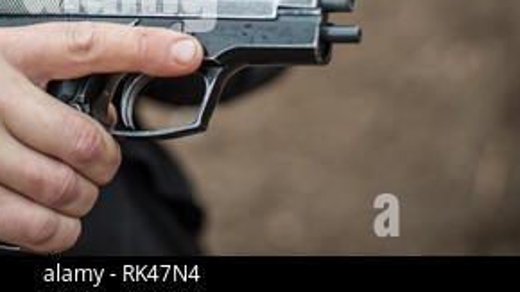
1. What's the depth to the trigger? Give it in cm. Tell me briefly.
The distance from the camera to the trigger is 55.4 centimetres.
2. The pistol is how far from the camera? Give it in cm. Tell me briefly.
The distance from the camera to the pistol is 53.2 centimetres.
3. Find the depth of pixel (0,192). Give it in cm. Tell me briefly.
Seen from the camera, pixel (0,192) lies at a depth of 51.4 centimetres.
